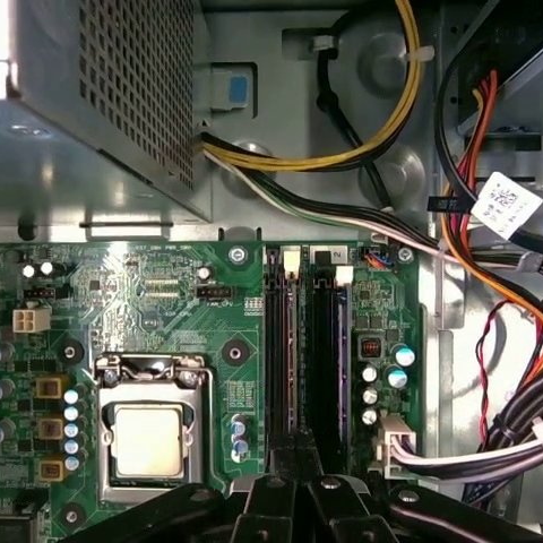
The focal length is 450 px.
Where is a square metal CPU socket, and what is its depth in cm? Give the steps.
Pixel: (146, 449)
Edge pixels: (147, 405), (147, 477)
Apparent size = 477 - 405 = 72 px
Actual size ≈ 3.2 cm
Depth = focal length × actual size / apparent size = 450 × 3.2 / 72 = 20.0 cm
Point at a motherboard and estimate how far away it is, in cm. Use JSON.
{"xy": [88, 378], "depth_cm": 20.0}
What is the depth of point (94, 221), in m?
0.20
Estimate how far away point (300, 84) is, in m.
0.20
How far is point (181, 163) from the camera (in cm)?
15.0
